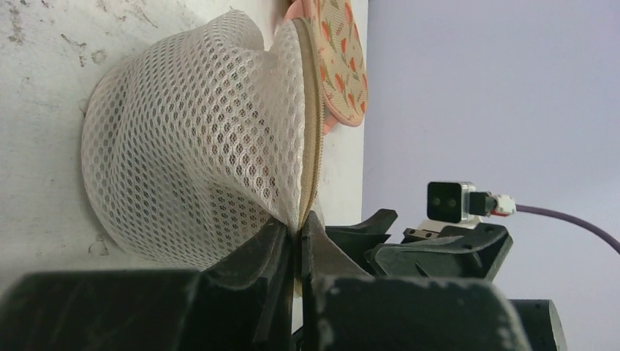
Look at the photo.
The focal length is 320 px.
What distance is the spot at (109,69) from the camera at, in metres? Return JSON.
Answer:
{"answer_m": 0.189}
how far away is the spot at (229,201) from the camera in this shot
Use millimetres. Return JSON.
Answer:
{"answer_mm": 138}
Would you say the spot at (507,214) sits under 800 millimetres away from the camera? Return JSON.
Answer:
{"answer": true}
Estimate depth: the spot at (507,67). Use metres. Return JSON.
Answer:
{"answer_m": 0.705}
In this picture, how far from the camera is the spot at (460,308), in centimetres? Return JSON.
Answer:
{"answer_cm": 3.1}
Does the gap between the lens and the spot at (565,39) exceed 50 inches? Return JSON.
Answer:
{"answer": false}
